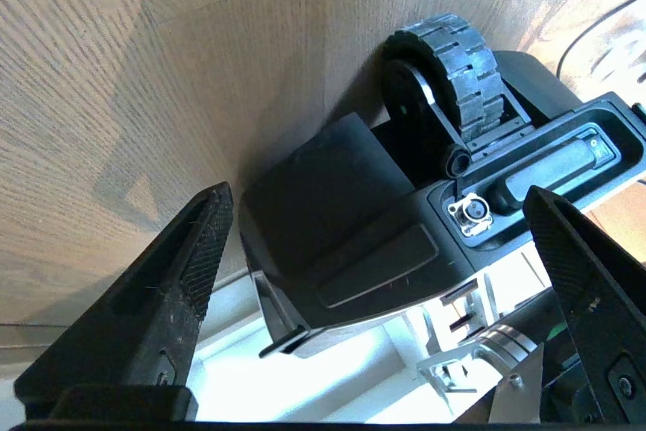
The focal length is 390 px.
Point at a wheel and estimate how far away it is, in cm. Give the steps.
Pixel: (439, 44)
Endpoints: (411, 25), (500, 116)
Apparent span = sqrt((500 - 411)^2 + (116 - 25)^2) = 127 px
True span: about 11.7 cm
Distance = focal length * true span / apparent span = 390 * 11.7 / 127 = 35.9 cm
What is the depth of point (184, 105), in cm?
33.4
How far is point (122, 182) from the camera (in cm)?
38.2
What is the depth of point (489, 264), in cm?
29.3
